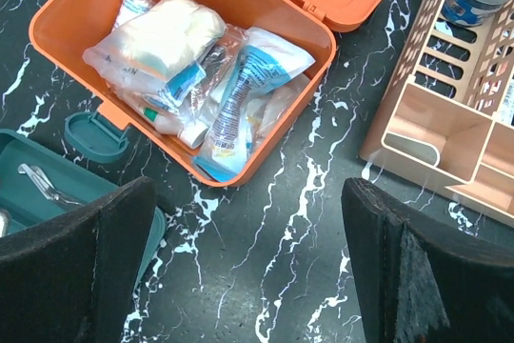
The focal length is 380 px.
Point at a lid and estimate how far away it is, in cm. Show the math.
Position in the image: (90, 133)
Edge pixels: (66, 120), (122, 153)
Span in pixels = sqrt((122 - 66)^2 + (153 - 120)^2) = 65 px
True span: about 4.9 cm
Distance = focal length * true span / span in pixels = 380 * 4.9 / 65 = 28.6 cm
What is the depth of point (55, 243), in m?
0.08
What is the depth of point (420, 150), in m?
0.36
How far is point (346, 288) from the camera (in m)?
0.39
